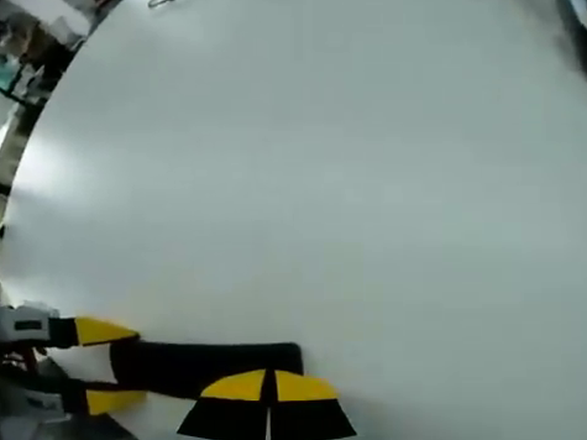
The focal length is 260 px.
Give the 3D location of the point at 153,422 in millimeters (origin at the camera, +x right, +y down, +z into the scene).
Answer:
(-105, 156, 136)

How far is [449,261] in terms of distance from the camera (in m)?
0.123

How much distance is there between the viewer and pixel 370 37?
0.574 ft

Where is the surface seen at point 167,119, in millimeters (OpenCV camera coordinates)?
(-112, -95, 208)

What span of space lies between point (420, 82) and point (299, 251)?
0.148 meters

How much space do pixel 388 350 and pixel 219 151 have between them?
16.8 centimetres

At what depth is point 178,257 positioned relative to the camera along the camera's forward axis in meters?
0.166

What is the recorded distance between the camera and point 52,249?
0.225 meters

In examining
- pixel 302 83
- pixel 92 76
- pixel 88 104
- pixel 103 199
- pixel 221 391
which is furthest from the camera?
pixel 92 76

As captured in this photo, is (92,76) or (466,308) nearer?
(466,308)

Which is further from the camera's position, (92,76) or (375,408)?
(92,76)

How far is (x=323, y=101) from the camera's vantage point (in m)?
0.168

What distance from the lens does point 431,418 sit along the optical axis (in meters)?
0.100

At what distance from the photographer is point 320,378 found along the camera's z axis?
0.123 metres

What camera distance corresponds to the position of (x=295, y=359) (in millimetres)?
115

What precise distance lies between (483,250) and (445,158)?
5.8 centimetres

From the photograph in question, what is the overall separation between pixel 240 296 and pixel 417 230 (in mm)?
108

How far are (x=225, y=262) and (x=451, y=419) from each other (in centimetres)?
17.1

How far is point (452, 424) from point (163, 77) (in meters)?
0.386

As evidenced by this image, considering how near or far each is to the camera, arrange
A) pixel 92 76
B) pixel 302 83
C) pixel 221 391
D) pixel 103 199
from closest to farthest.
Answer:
pixel 221 391
pixel 302 83
pixel 103 199
pixel 92 76

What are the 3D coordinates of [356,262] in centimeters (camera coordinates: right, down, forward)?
(3.4, 2.2, 13.6)

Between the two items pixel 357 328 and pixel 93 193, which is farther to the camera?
pixel 93 193

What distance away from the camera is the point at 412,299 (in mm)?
123
